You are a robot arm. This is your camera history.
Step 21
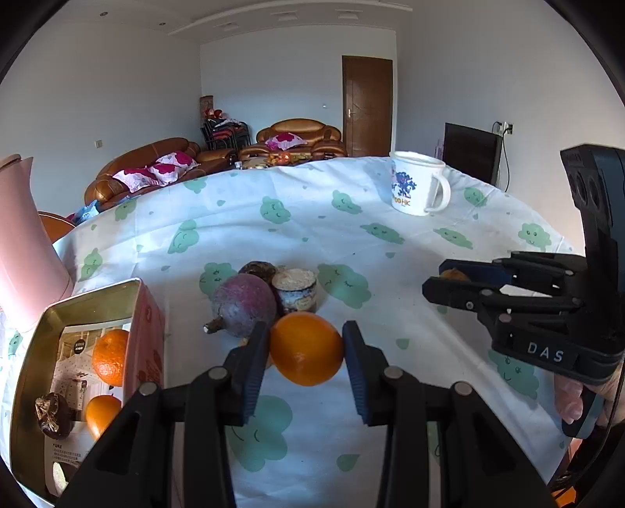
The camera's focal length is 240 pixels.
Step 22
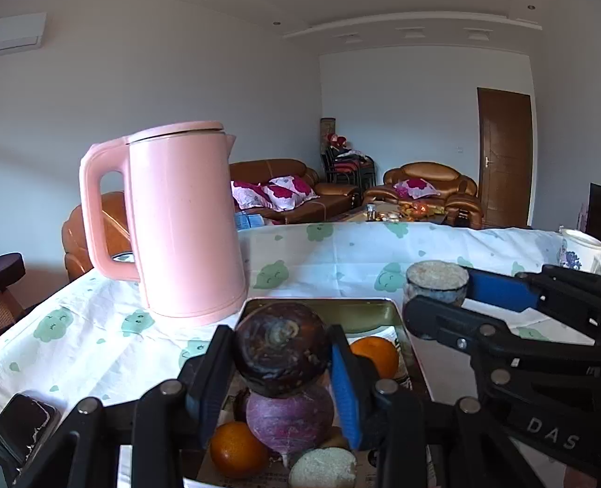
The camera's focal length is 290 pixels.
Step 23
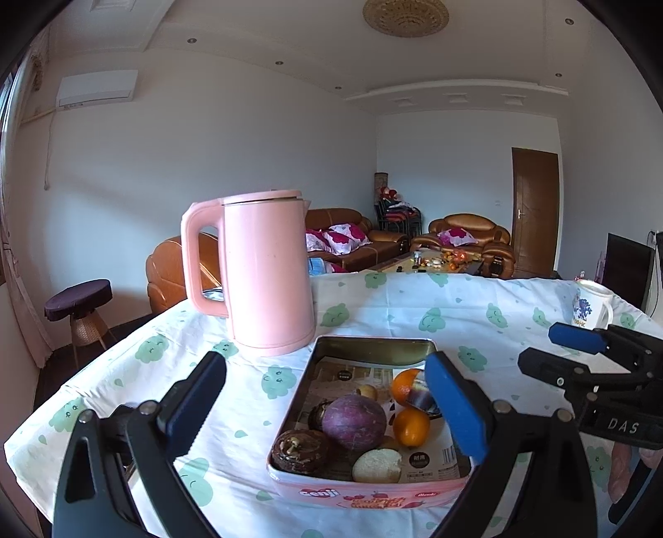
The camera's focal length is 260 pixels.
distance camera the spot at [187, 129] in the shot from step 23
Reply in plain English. The estimated depth of the spot at [187, 129] in the shot from step 23 from the camera is 188 centimetres.
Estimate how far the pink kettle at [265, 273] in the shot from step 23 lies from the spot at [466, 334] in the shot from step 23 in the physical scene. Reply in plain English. Straight-line distance, the spot at [466, 334] in the shot from step 23 to the pink kettle at [265, 273] in the shot from step 23: 33 centimetres.
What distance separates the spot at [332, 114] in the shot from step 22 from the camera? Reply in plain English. The z-distance from the camera to the spot at [332, 114] in the shot from step 22 is 449 centimetres.
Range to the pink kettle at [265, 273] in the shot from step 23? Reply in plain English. From the lens, the pink kettle at [265, 273] in the shot from step 23 is about 33 centimetres away.
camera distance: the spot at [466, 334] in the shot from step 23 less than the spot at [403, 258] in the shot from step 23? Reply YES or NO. YES
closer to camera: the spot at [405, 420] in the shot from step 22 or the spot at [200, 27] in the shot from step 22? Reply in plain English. In the comparison between the spot at [405, 420] in the shot from step 22 and the spot at [200, 27] in the shot from step 22, the closer to the camera is the spot at [405, 420] in the shot from step 22.
